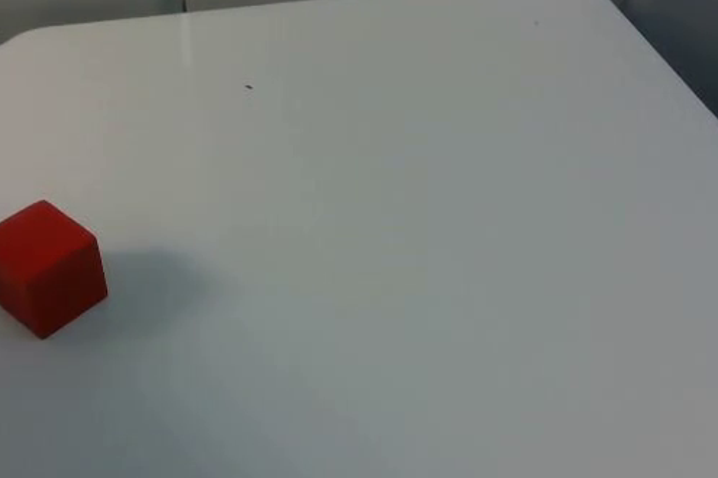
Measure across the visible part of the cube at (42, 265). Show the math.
True size ≈ 6.7 cm
Endpoints: (13, 214), (73, 318)
Size in pixels = sqrt((73 - 13)^2 + (318 - 214)^2) = 120 px
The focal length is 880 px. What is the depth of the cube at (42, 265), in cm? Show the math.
Distance = focal length * true size / size in pixels = 880 * 6.7 / 120 = 49.1 cm
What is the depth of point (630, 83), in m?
0.672
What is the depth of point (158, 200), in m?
0.588
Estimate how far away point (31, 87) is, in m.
0.675
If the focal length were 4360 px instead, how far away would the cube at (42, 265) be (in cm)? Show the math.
Distance = focal length * true size / size in pixels = 4360 * 6.7 / 120 = 243.4 cm
